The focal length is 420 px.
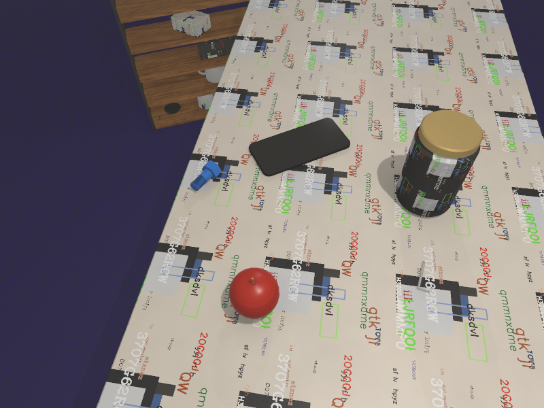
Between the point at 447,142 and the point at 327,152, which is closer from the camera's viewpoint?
the point at 447,142

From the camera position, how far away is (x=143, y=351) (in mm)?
498

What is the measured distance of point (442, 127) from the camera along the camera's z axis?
0.52 metres

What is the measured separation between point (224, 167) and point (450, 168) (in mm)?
333

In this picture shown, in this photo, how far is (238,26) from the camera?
1.72 m

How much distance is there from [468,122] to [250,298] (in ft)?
1.13

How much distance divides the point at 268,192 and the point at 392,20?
54.4 centimetres

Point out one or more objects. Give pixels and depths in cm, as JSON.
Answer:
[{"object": "phone", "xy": [298, 146], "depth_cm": 68.2}, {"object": "bolt", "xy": [206, 175], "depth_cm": 63.6}, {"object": "jar", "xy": [438, 162], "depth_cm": 51.1}]

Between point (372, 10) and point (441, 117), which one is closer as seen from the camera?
point (441, 117)

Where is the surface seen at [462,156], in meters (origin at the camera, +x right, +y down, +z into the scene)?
(0.228, -0.057, 0.501)

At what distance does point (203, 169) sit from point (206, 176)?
0.064 feet

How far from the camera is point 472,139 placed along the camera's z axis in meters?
0.50

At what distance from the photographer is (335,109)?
746mm

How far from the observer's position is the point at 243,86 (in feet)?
2.60

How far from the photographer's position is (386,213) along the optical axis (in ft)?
2.00

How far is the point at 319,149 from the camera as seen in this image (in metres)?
0.68

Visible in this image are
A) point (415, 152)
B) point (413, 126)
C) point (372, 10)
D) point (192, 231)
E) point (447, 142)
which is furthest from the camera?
point (372, 10)

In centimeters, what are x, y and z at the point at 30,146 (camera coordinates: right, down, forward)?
(-109.4, -26.1, 190.2)
